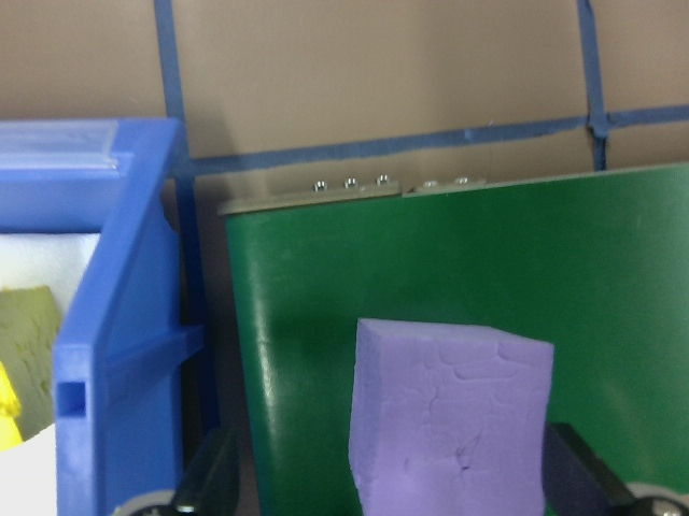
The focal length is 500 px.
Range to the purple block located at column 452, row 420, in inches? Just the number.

6

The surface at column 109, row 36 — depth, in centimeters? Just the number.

28

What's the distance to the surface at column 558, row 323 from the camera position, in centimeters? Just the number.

22

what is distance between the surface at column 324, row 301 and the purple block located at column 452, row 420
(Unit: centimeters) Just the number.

8

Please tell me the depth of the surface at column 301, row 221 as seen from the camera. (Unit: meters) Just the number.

0.22

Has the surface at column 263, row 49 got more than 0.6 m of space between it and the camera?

Nope.

